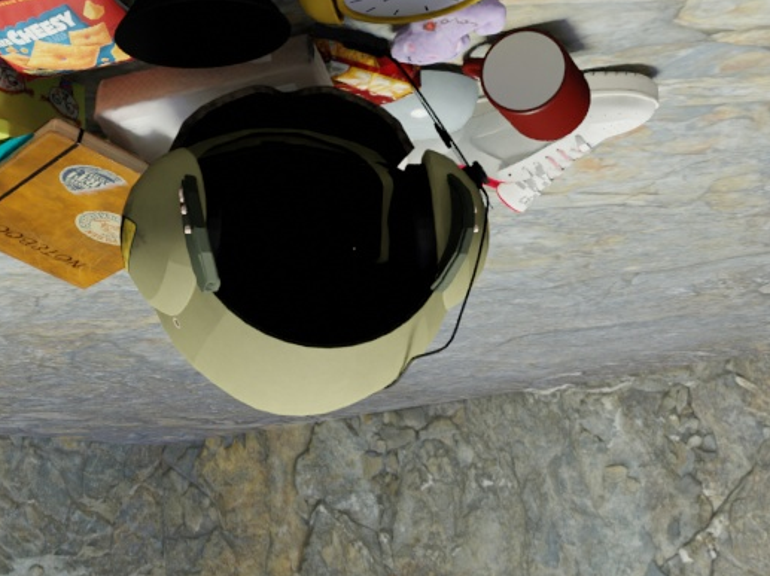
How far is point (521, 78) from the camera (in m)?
1.099
